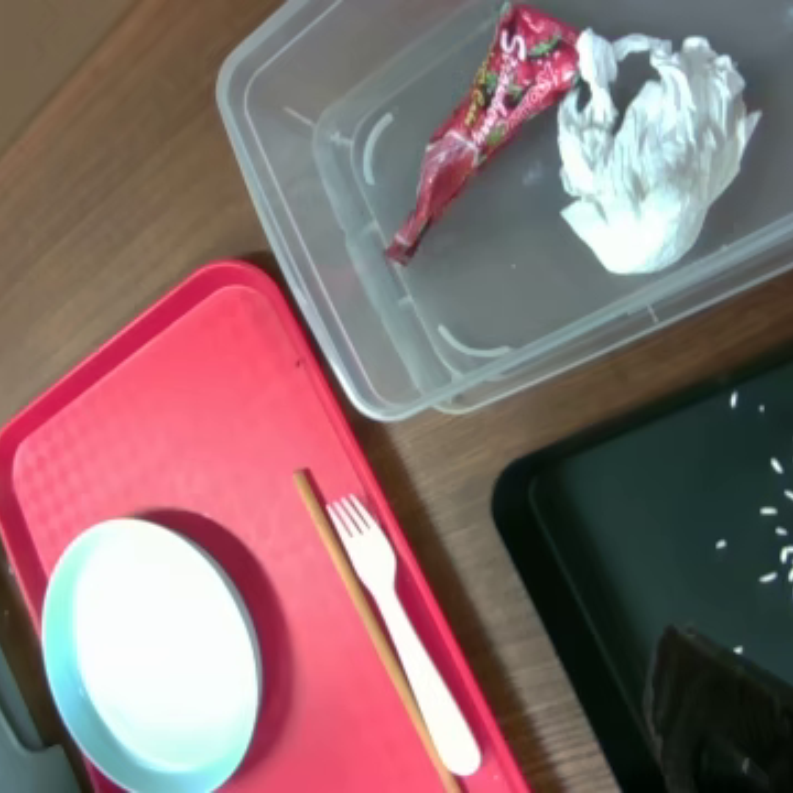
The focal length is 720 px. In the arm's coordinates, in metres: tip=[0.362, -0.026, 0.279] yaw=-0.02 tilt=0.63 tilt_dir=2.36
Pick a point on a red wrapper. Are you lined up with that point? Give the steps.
Red wrapper: at (474, 122)
Going straight down, the gripper lands at: (583, 464)
Offset right in the image ≈ -0.049 m
Offset up in the image ≈ 0.170 m
Image right, in the arm's axes = (cos(yaw), sin(yaw)) = (cos(-0.02), sin(-0.02)) = (1.000, -0.020)
Image up, in the arm's axes = (-sin(yaw), cos(yaw)) = (0.020, 1.000)
Move = offset right × image right + offset up × image up = -0.049 × (1.000, -0.020) + 0.170 × (0.020, 1.000) = (-0.046, 0.171) m
New position = tip + move = (0.362, -0.026) + (-0.046, 0.171) = (0.316, 0.145) m
Distance to move = √((-0.046)² + 0.171²) = 0.177 m
Lined up (within 0.02 m)? 0.177 ≥ 0.02, so no
